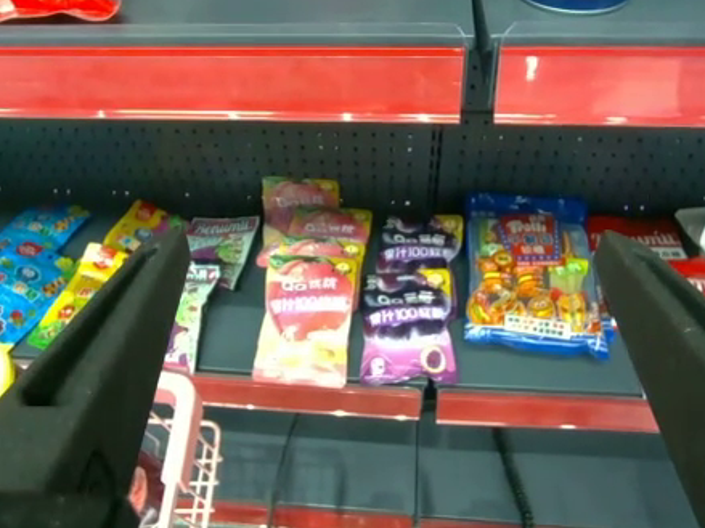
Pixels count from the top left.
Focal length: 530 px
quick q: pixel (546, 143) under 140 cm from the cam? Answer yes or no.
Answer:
yes
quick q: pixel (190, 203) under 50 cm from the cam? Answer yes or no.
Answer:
no
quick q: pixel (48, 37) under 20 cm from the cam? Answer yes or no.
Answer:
no
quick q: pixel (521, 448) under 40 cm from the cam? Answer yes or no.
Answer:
no
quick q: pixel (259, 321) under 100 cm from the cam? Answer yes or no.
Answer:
yes
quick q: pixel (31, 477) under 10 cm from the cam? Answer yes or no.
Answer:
yes
